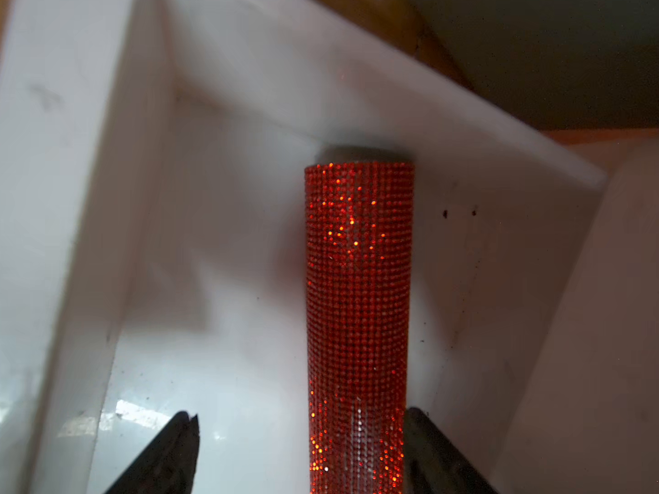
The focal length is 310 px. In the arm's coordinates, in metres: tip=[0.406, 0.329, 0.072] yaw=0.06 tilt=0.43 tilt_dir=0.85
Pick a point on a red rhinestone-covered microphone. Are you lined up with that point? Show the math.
Red rhinestone-covered microphone: pixel (359, 317)
Spot straight below the gripper: (266, 351)
Error right in the picture ≈ 0.024 m
Error up in the picture ≈ 0.029 m
Picture right, in the arm's axes = (cos(yaw), sin(yaw)) = (cos(0.06), sin(0.06)) = (0.998, 0.060)
Picture up, in the arm's axes = (-sin(yaw), cos(yaw)) = (-0.060, 0.998)
Move = error right * picture right + error up * picture up = 0.024 * (0.998, 0.060) + 0.029 * (-0.060, 0.998) = (0.022, 0.030) m
Goal = tip + move = (0.406, 0.329) + (0.022, 0.030) = (0.428, 0.359) m
Length of the move = sqrt(0.022^2 + 0.030^2) = 0.037 m
Lined up (within 0.02 m)? 0.037 >= 0.02, so no
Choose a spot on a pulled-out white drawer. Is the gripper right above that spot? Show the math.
Pulled-out white drawer: pixel (26, 222)
Spot straight below the gripper: (266, 351)
Error right in the picture ≈ -0.056 m
Error up in the picture ≈ 0.061 m
Picture right, in the arm's axes = (cos(yaw), sin(yaw)) = (cos(0.06), sin(0.06)) = (0.998, 0.060)
Picture up, in the arm's axes = (-sin(yaw), cos(yaw)) = (-0.060, 0.998)
Move = error right * picture right + error up * picture up = -0.056 * (0.998, 0.060) + 0.061 * (-0.060, 0.998) = (-0.060, 0.058) m
Goal = tip + move = (0.406, 0.329) + (-0.060, 0.058) = (0.346, 0.387) m
Length of the move = sqrt((-0.060)^2 + 0.058^2) = 0.083 m
Lined up (within 0.02 m)? 0.083 >= 0.02, so no
